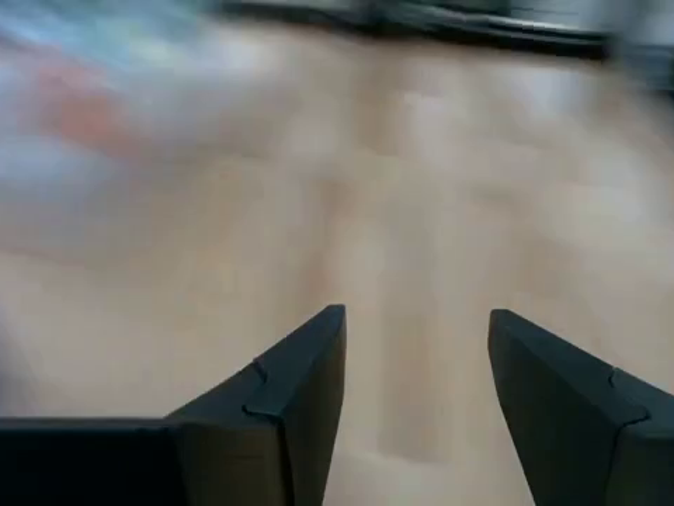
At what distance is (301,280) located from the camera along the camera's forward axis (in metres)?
0.281

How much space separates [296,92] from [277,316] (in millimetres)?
304

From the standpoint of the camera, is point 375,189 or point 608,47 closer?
point 375,189

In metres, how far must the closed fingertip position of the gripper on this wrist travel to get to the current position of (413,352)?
0.140

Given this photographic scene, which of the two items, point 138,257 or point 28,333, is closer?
point 28,333

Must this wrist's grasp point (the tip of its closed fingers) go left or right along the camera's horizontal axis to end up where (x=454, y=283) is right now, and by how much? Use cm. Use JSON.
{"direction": "right", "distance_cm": 5.4}

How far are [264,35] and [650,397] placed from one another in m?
0.644

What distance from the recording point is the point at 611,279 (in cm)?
28.5

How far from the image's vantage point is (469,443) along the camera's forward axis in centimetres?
20.4

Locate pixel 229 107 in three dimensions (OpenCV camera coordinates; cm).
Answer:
(-10.3, -14.1, 45.3)

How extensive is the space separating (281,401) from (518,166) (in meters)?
0.376

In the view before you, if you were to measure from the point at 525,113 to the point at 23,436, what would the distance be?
0.513m

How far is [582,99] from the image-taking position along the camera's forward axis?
0.502m

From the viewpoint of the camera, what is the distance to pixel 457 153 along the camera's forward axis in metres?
0.401

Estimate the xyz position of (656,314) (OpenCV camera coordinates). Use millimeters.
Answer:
(198, 38, 262)

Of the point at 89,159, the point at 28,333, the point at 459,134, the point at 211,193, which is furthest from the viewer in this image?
the point at 459,134

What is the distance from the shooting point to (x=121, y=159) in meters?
0.375

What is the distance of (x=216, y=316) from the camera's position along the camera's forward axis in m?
0.260

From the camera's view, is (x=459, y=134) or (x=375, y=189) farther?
(x=459, y=134)

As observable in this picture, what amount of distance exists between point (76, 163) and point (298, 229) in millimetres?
189

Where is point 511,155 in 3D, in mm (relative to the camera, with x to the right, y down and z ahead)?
(159, -89, 401)

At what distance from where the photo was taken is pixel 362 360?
0.781 ft

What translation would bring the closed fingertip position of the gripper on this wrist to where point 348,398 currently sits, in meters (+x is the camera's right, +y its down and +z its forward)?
(-0.014, 0.051, 0.114)

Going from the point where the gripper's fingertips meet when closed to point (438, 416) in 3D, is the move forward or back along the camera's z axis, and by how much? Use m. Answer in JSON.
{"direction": "forward", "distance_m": 0.107}

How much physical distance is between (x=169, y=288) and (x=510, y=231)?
0.756ft

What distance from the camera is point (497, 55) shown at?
600 mm

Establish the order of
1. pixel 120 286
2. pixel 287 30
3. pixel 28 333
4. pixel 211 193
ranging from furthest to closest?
1. pixel 287 30
2. pixel 211 193
3. pixel 120 286
4. pixel 28 333
